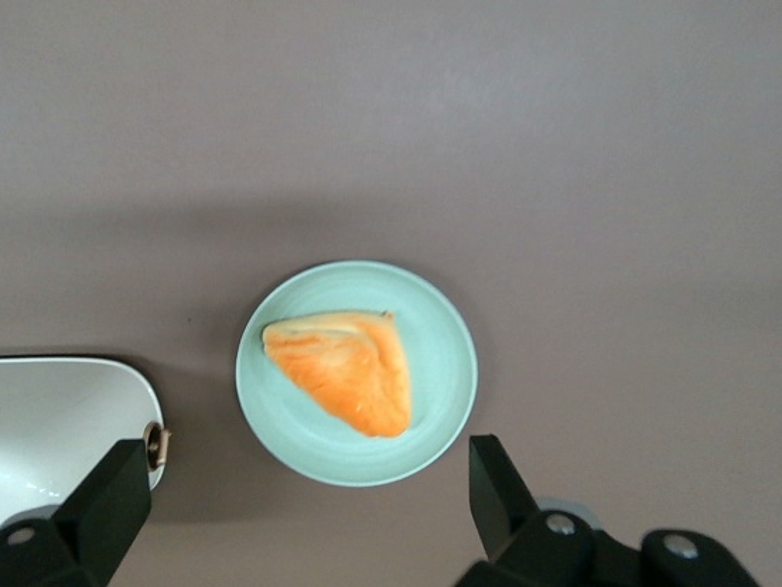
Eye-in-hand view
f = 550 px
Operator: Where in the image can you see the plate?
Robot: (x=448, y=361)
